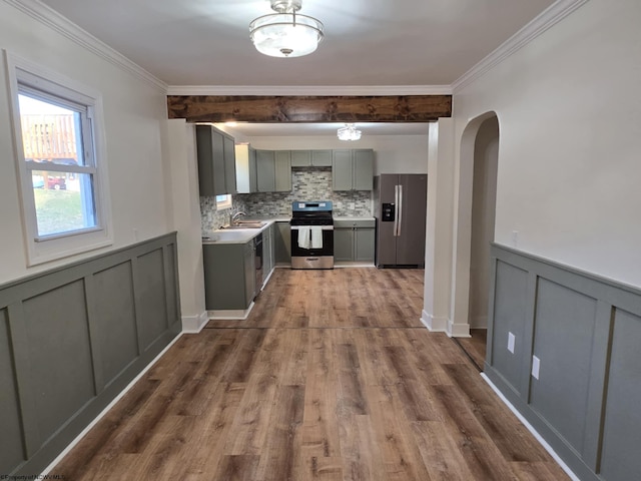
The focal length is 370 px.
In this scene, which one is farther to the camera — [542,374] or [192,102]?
[192,102]

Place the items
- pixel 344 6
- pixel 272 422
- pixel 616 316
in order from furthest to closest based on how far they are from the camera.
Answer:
pixel 272 422, pixel 344 6, pixel 616 316

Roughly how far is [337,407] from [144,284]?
179 centimetres

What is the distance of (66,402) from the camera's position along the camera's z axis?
6.67 feet

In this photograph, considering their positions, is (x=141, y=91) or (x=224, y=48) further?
(x=141, y=91)

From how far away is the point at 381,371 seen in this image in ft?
9.48

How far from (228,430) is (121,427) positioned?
0.66 meters

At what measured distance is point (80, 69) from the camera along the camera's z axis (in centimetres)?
221

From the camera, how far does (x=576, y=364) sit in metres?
1.80

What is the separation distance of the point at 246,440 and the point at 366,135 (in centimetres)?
574

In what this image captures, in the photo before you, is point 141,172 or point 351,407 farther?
point 141,172

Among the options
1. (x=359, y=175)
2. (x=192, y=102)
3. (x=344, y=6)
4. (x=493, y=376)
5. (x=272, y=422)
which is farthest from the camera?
(x=359, y=175)

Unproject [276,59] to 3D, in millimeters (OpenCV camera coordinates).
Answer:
(-320, -1329, 2684)

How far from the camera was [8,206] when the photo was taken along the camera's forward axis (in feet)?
5.50

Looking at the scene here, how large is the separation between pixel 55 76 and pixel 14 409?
1694mm

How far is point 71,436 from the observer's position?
6.73 feet

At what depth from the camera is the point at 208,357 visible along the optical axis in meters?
3.16

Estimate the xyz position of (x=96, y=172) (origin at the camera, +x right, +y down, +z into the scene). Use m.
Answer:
(-1.43, -0.43, 2.34)

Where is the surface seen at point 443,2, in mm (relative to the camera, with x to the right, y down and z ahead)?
(628, -1218, 1870)

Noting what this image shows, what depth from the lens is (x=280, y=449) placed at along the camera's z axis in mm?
2027

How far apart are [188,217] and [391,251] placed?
3851 mm

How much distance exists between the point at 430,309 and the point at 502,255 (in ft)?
4.56

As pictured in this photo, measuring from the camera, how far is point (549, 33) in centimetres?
200
